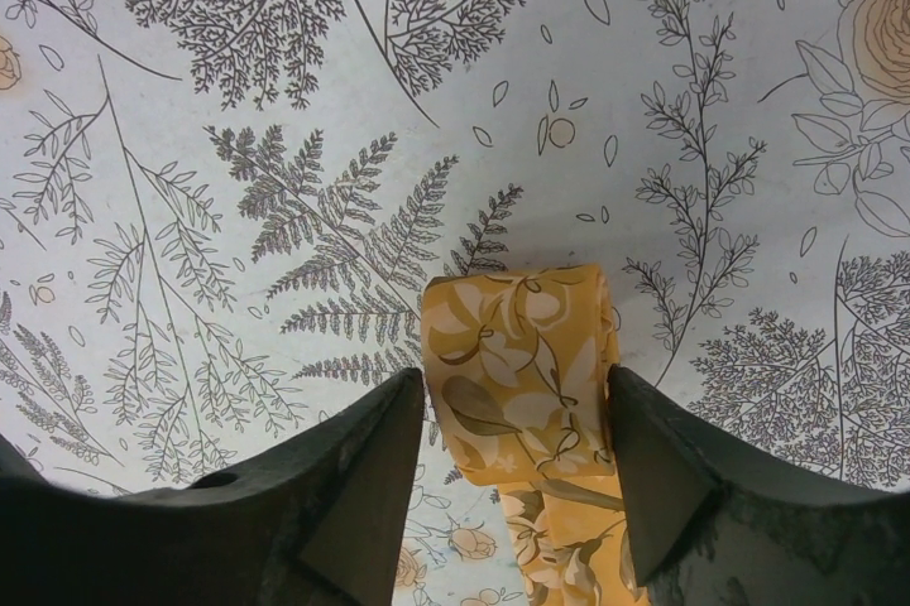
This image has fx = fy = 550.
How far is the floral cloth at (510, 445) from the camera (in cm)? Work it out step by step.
Actual span ~ 4.2 cm
Opposite edges: (450, 452), (607, 434)
Apparent span = sqrt((607 - 450)**2 + (452 - 434)**2) = 158 px
Depth = focal length * actual span / apparent span = 550 * 4.2 / 158 = 14.6 cm
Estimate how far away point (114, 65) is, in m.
0.148
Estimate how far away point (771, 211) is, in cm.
15.2
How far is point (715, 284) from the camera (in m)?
0.163
